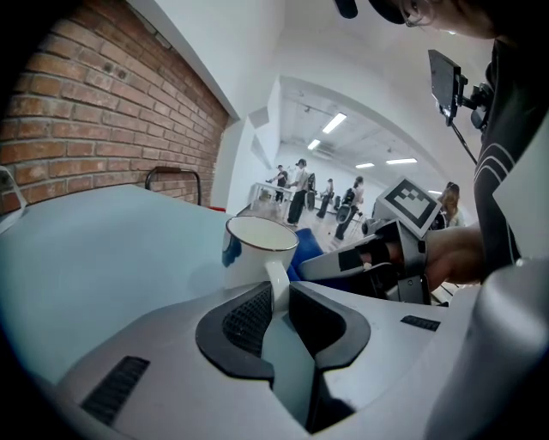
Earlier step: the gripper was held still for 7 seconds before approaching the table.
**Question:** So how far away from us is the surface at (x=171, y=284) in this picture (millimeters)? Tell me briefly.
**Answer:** 128 mm, roughly.

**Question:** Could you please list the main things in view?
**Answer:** A mug, gripper jaws, a tabletop, a brick wall, ceiling lights, a black-and-white square marker and several people.

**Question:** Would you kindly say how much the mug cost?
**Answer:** Sorry, the photo can't show that.

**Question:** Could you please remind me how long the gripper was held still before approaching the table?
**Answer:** The gripper was held still for 7 seconds.

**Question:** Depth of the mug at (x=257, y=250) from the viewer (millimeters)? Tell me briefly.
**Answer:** Around 108 mm.

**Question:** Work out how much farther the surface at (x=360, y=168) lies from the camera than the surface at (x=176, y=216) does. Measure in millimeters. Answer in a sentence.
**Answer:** That's about 4500 mm.

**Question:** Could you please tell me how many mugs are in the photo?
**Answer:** Just one.

